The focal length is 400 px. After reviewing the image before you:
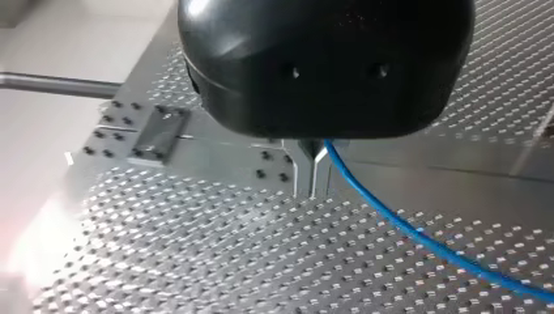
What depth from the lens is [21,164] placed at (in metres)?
1.495

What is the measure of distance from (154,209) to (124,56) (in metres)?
1.478

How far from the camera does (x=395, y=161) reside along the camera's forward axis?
49.0cm

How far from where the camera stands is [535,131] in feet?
1.639

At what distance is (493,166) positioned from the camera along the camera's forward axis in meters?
0.474

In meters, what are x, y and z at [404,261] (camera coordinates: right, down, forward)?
(0.127, 0.095, 0.413)

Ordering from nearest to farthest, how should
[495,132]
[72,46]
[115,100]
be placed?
[495,132], [115,100], [72,46]

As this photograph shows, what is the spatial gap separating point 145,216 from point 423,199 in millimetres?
325

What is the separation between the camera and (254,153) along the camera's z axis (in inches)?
20.31

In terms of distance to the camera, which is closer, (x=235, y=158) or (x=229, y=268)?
(x=229, y=268)

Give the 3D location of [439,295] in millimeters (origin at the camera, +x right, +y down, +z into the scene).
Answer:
(155, 123, 390)

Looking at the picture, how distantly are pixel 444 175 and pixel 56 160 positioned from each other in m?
1.456

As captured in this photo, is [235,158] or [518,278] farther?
[235,158]

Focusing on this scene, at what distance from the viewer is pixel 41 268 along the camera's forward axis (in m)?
0.444

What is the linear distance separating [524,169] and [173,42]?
55.6 centimetres

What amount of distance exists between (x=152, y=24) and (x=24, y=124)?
2.328 ft

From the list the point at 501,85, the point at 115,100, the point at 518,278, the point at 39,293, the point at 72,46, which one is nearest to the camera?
the point at 518,278

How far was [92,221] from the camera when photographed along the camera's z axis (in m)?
0.474

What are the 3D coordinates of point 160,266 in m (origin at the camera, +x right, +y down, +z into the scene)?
(-0.132, 0.105, 0.433)

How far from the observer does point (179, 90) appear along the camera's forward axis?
1.973 ft

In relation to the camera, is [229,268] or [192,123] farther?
[192,123]

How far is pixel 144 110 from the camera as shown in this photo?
581mm

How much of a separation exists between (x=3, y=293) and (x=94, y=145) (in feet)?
0.688
